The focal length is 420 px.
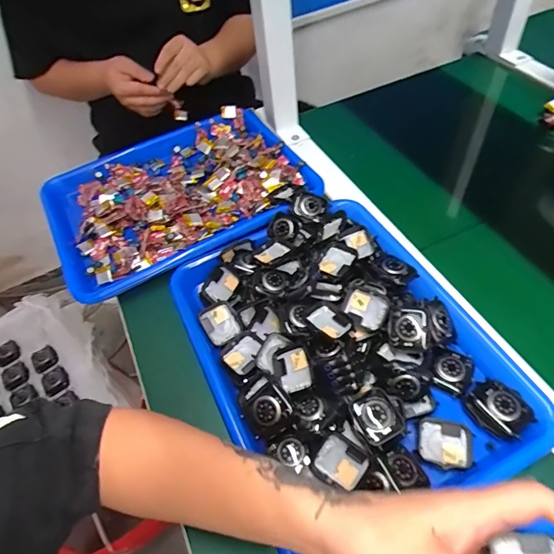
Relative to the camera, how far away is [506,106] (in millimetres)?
815

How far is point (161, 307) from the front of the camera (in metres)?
0.476

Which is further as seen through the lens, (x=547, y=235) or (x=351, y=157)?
(x=547, y=235)

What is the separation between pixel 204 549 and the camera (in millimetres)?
323

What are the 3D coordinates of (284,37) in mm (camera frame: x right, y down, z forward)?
(10, -322, 559)

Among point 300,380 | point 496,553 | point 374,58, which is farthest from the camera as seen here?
point 374,58

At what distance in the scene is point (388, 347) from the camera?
0.386m

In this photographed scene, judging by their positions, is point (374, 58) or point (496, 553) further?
point (374, 58)

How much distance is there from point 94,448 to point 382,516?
0.220 m

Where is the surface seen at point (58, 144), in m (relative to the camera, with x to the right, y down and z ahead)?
(-0.555, -0.337, 1.055)

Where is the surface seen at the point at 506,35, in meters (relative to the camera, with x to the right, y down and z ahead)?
(0.390, -0.409, 0.704)

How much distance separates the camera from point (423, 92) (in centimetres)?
75.7

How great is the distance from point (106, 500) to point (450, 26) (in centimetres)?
161.5

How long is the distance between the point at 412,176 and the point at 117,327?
1003 mm

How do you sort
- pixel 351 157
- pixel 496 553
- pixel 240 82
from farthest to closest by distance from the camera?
pixel 240 82 → pixel 351 157 → pixel 496 553

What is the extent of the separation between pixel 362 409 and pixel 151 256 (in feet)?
0.964

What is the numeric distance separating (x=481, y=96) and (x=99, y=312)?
1182mm

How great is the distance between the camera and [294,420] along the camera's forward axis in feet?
1.158

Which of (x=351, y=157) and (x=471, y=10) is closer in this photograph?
(x=351, y=157)

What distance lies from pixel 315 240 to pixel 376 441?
22.6cm

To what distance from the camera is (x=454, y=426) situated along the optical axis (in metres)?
0.358

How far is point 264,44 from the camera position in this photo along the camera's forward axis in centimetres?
56.9

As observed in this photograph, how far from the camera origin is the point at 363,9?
114.0 centimetres
